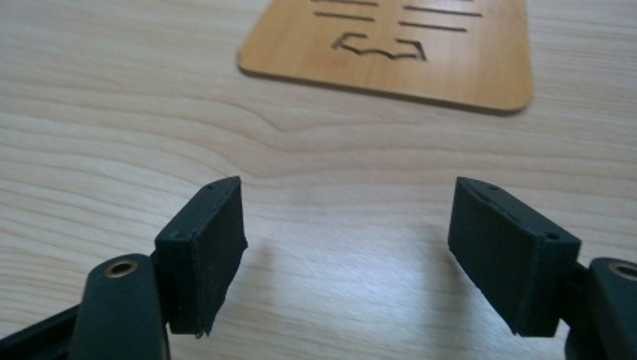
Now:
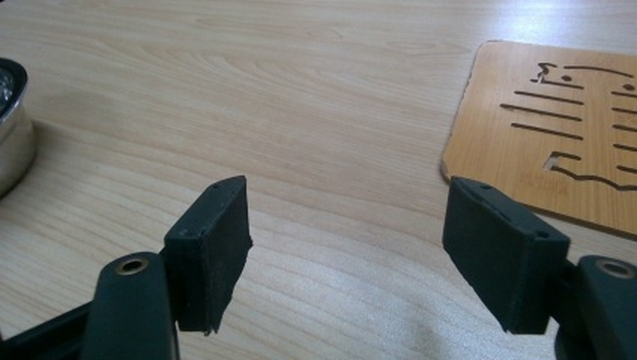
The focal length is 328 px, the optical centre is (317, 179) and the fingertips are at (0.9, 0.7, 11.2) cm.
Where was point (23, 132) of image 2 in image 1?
out of view
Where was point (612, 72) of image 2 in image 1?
out of view
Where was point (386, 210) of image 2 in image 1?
[177, 102]
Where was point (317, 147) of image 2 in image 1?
[122, 54]
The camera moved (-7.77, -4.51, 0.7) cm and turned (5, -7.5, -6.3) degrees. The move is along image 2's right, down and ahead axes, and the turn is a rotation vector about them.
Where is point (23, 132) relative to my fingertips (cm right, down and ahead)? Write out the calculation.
Same point in image 1: out of view, so can't triangulate
Estimated depth ≈ 19.9 cm
Right of the camera ≈ -18.1 cm
Down from the camera ≈ -2.9 cm
From the fingertips = (right, down, depth) − fingertips = (-18.1, -2.9, 19.9) − (0.9, 0.7, 11.2) = (-19.0, -3.6, 8.7) cm
Between the fingers? no
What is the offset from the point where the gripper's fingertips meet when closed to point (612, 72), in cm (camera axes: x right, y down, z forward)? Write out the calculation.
Same point in image 1: out of view, so can't triangulate
Estimated depth ≈ 20.1 cm
Right of the camera = (x − centre x) × depth / focal length = (612 − 317) × 20.1 / 328 = 18.1 cm
Down from the camera = (y − centre y) × depth / focal length = (72 − 179) × 20.1 / 328 = -6.6 cm
From the fingertips = (right, down, depth) − fingertips = (18.1, -6.6, 20.1) − (0.9, 0.7, 11.2) = (17.2, -7.3, 8.9) cm
Between the fingers? no
